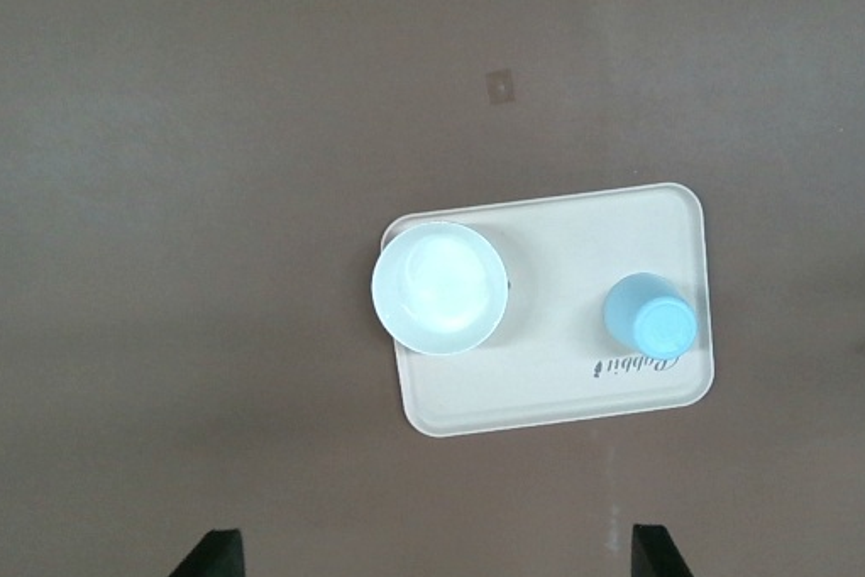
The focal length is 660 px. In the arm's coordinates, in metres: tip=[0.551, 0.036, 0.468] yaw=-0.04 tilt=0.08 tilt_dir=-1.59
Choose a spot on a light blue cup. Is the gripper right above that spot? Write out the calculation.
Light blue cup: pixel (649, 317)
Spot straight below the gripper: (470, 277)
Offset right in the picture ≈ 0.150 m
Offset up in the picture ≈ -0.028 m
Picture right, in the arm's axes = (cos(yaw), sin(yaw)) = (cos(-0.04), sin(-0.04)) = (0.999, -0.040)
Picture up, in the arm's axes = (-sin(yaw), cos(yaw)) = (0.040, 0.999)
Move = offset right × picture right + offset up × picture up = 0.150 × (0.999, -0.040) + (-0.028) × (0.040, 0.999) = (0.149, -0.034) m
Goal = tip + move = (0.551, 0.036) + (0.149, -0.034) = (0.700, 0.002) m
Distance to move = √(0.149² + (-0.034)²) = 0.153 m
Lined up (within 0.02 m)? 0.153 ≥ 0.02, so no
